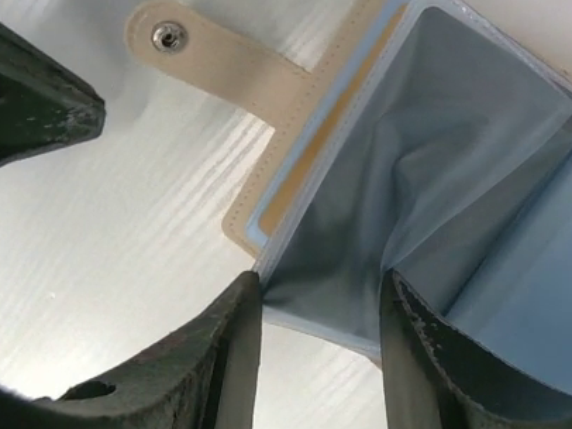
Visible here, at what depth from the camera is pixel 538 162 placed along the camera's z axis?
13.7 centimetres

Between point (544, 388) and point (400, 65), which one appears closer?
point (544, 388)

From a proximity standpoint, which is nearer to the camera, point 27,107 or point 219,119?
point 27,107

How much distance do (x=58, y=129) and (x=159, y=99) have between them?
0.128 feet

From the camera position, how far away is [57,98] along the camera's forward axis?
0.152m

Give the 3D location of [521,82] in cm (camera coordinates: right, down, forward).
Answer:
(6.1, -3.4, 13.7)

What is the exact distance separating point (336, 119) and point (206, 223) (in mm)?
59

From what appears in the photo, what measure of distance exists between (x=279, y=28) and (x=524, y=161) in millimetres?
89

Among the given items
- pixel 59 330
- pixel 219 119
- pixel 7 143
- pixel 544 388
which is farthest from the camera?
pixel 59 330

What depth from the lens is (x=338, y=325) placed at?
0.532 ft

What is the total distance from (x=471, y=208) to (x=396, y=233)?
22 mm

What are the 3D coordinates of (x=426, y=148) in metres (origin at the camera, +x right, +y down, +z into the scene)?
(0.038, -0.018, 0.148)

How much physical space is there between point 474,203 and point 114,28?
0.424 ft

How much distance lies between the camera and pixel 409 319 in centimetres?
10.5

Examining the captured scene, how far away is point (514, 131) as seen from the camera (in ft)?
0.453

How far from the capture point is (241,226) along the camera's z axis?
0.194 meters

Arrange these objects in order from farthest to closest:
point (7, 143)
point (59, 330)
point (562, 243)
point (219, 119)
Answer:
1. point (59, 330)
2. point (219, 119)
3. point (7, 143)
4. point (562, 243)

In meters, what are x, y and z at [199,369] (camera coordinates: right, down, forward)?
(-0.013, 0.023, 0.084)

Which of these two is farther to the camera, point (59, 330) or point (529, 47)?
point (59, 330)

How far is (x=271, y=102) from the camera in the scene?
7.31 inches

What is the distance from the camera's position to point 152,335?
0.213 m

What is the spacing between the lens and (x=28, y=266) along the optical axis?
8.38 inches
